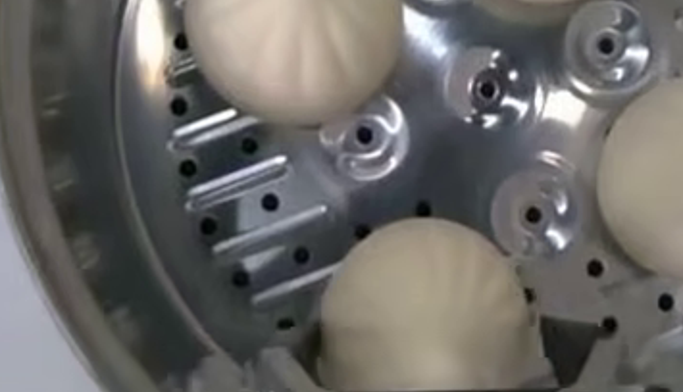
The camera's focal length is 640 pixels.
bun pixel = (426,312)
